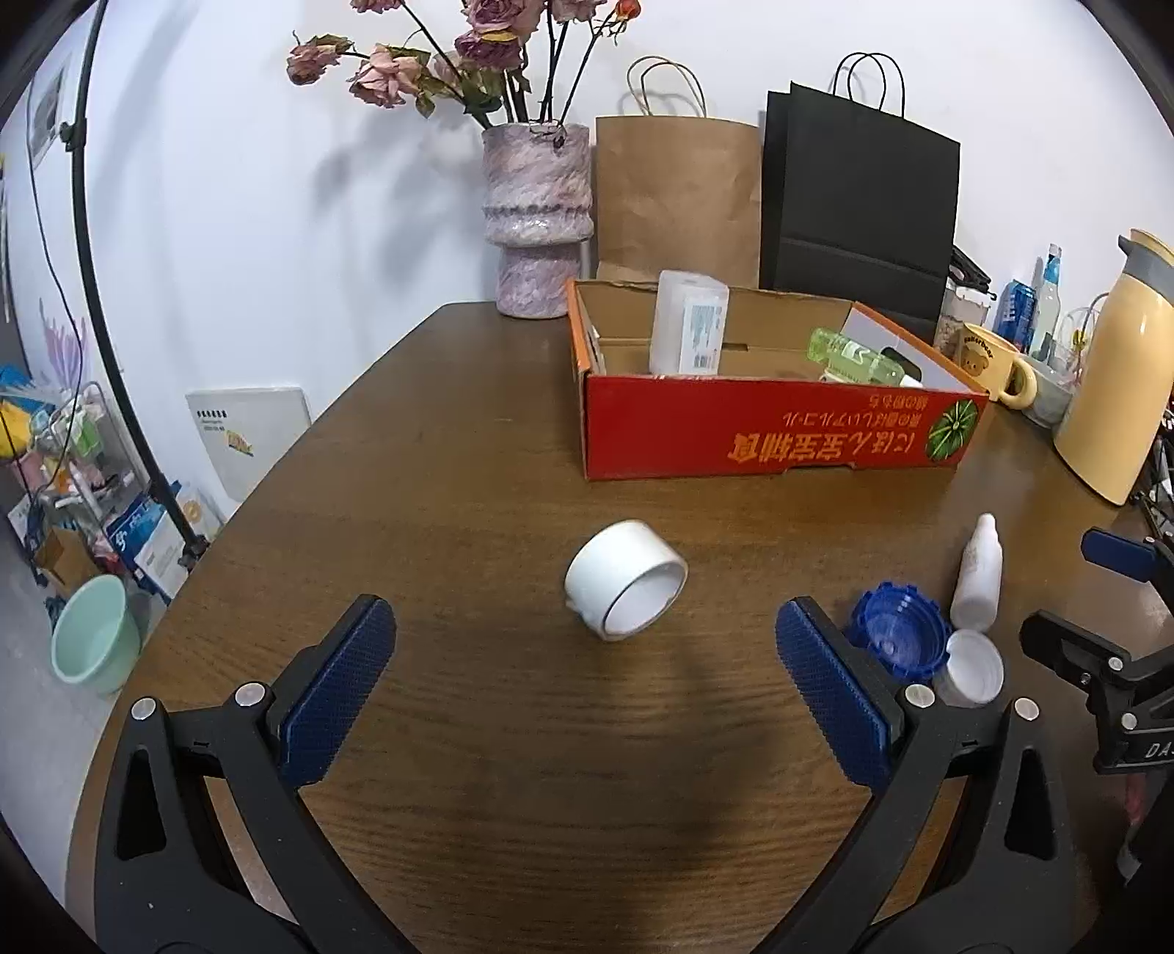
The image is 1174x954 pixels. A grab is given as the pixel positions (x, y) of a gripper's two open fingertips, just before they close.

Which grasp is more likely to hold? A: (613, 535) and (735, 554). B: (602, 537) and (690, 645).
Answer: B

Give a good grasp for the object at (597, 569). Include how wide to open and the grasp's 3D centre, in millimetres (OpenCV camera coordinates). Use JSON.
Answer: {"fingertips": [[558, 581], [693, 613]], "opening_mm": 59, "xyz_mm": [17, 55, 182]}

